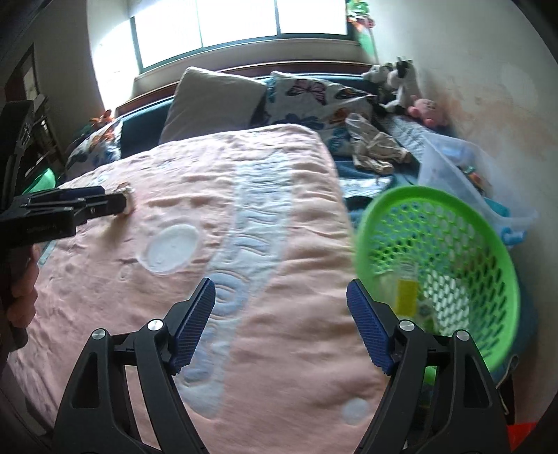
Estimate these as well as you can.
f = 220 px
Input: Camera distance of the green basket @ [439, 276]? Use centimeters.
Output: 31.2 centimetres
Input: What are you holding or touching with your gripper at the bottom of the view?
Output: Nothing, my jaws are open and empty.
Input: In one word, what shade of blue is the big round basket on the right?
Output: Green
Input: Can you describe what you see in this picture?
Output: A long pink surface with pale stripes stands in a room with a window, with cushions and soft toys behind it, a round basket to the right, and a hand holding a black gripper device at the left.
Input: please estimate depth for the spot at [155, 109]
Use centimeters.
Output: 102.0 centimetres
